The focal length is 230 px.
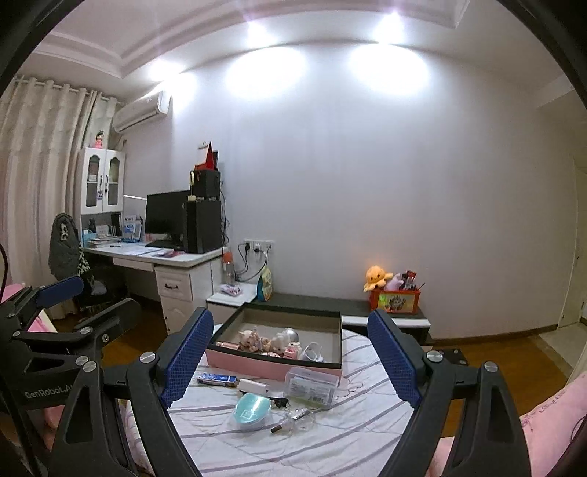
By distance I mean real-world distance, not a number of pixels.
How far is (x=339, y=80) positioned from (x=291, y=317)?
1678 millimetres

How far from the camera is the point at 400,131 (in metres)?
1.286

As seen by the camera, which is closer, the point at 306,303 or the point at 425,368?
the point at 425,368

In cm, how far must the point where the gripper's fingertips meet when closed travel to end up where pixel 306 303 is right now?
138.5

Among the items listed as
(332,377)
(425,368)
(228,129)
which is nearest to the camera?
(425,368)

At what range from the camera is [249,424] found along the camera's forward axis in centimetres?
24.9

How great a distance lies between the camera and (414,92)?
1196 mm

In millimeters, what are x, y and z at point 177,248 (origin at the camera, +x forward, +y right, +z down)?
(1501, -811, -24)

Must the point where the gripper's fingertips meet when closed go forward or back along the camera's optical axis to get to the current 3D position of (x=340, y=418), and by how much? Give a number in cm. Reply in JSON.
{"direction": "forward", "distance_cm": 15.3}

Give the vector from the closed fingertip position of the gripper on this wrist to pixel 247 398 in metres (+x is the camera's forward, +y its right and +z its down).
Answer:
(0.166, -0.065, 0.192)

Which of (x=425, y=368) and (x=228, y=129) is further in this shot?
(x=228, y=129)

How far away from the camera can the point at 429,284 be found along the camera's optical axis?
1.400 metres

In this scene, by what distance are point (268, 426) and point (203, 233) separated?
132.8cm

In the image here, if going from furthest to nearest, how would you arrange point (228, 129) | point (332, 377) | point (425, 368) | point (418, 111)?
1. point (228, 129)
2. point (418, 111)
3. point (332, 377)
4. point (425, 368)

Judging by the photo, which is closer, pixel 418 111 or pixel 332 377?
pixel 332 377

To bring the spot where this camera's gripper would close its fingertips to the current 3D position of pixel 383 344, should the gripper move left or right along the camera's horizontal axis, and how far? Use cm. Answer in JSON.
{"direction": "right", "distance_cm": 4.2}

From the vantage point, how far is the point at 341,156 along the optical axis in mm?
1413

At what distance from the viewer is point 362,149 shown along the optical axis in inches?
54.04

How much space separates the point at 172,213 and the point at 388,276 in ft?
5.341

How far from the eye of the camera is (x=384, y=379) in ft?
1.196

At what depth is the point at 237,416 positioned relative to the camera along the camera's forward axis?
25.8 cm

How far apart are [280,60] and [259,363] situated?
80.35 inches

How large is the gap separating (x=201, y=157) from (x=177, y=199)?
40.7cm

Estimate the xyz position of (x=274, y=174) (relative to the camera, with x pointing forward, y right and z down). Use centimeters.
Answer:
(153.3, -9.9, -54.6)

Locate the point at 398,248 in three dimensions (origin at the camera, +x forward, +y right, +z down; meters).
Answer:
(1.420, 0.746, -0.020)

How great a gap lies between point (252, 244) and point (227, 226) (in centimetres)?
24.8

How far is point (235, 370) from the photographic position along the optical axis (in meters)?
0.399
